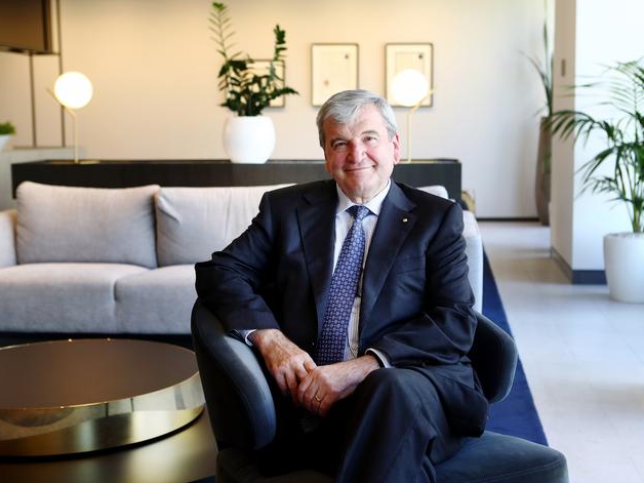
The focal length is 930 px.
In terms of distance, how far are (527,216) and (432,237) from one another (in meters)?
8.76

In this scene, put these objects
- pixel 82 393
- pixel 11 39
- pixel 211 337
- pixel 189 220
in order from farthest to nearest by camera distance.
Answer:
pixel 11 39, pixel 189 220, pixel 82 393, pixel 211 337

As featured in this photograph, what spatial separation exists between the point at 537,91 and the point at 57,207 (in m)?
6.93

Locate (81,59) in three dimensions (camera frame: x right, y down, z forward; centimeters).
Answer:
(-285, -215, 1106)

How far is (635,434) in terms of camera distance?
3705 millimetres

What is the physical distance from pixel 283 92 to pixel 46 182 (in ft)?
5.53

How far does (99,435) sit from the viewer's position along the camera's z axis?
8.91ft

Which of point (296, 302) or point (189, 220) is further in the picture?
point (189, 220)

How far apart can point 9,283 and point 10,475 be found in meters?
2.30

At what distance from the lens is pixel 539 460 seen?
2.20 metres

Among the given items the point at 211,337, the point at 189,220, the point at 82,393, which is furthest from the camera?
the point at 189,220

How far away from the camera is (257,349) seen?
2.49m

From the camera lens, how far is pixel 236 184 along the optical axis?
5.89m

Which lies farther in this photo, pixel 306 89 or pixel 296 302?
pixel 306 89

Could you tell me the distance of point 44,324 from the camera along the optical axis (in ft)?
15.6

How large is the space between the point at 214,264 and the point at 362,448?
0.84 m

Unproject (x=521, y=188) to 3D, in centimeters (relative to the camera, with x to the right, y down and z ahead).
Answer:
(234, -62, 1095)

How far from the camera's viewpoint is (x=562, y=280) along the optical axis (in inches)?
282

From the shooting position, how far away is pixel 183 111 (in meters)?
11.1

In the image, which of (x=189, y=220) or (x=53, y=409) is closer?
(x=53, y=409)

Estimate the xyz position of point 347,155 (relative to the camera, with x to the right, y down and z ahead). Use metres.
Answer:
(0.07, -0.24, 2.59)

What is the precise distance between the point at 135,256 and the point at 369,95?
113 inches

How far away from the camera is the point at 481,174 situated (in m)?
10.9
